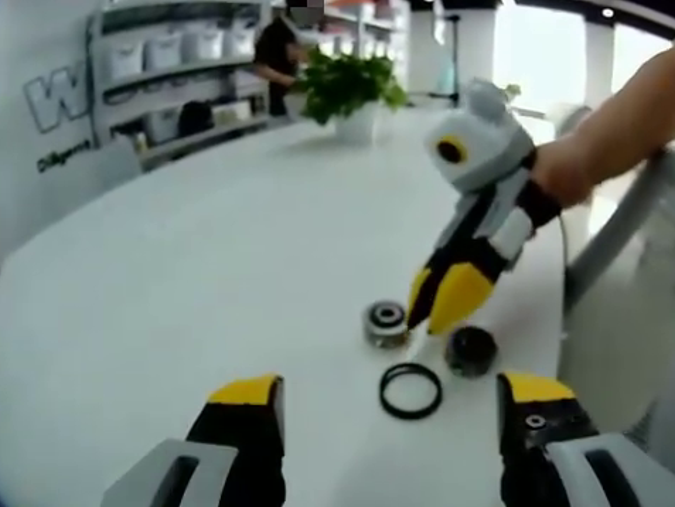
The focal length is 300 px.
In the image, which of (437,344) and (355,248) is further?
(355,248)

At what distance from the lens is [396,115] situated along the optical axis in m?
1.41

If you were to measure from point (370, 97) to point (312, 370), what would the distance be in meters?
0.78

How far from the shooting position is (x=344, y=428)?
0.18 meters

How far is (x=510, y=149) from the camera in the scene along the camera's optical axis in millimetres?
183

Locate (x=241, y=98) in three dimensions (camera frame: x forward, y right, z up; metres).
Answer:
(2.510, -0.972, 1.446)

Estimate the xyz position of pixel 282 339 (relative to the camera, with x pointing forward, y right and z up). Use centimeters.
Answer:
(25.9, -5.1, -7.6)

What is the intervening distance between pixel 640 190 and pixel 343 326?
0.33 m

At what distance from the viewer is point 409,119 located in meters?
1.26

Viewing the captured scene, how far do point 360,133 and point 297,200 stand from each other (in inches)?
18.06

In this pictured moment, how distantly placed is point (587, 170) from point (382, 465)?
0.28 meters

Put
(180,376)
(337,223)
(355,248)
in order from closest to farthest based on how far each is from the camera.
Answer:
(180,376) < (355,248) < (337,223)

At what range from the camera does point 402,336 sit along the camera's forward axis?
234 mm

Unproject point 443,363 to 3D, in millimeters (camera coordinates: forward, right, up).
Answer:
(217, 81, -88)

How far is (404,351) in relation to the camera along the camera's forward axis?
0.23 m

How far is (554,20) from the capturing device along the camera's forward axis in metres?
2.79

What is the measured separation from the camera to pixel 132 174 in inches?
39.54

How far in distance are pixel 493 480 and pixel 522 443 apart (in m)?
0.12

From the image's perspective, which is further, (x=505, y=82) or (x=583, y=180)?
(x=505, y=82)

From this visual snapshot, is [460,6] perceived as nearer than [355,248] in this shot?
No

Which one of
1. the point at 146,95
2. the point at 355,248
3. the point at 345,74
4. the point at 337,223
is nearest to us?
the point at 355,248

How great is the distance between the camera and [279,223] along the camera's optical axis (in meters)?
0.46

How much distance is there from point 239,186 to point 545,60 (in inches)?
207.63
